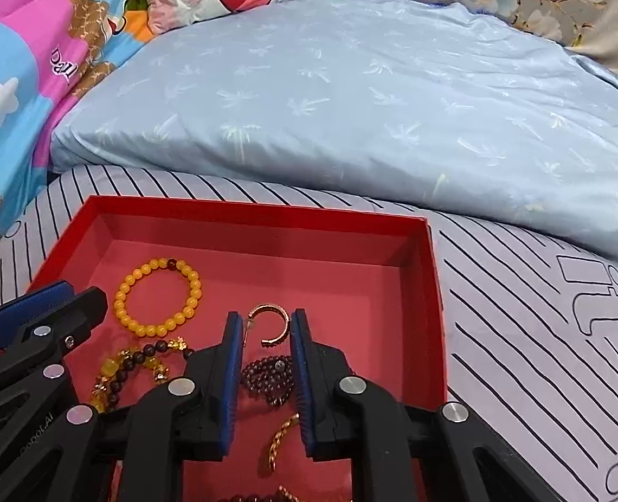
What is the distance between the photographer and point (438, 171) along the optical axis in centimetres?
26.4

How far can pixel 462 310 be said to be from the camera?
0.693 feet

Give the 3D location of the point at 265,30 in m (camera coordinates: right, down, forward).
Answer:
(-0.070, -0.412, 0.529)

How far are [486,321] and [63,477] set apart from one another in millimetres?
236

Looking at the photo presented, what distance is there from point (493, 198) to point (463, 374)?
0.153m

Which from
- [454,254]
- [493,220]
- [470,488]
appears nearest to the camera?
[470,488]

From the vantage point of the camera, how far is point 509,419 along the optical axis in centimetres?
16.0

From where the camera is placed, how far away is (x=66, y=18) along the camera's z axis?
31.1 cm

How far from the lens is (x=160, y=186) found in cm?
28.9

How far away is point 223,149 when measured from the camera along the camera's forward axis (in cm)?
29.0

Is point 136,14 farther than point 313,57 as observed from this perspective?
Yes

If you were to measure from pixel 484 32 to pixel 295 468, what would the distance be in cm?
92.4

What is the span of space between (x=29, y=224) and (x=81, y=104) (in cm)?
20.2

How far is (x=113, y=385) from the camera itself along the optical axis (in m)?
0.164

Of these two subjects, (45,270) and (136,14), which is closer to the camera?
(45,270)

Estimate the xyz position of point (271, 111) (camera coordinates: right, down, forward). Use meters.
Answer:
(-0.034, -0.138, 0.313)

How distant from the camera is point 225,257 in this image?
0.237 meters

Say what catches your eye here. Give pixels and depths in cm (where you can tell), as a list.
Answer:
- gold open ring [269,313]
- red tray [255,215]: 21.2 cm
- dark purple bead strand [266,375]
- yellow bead bracelet [136,288]
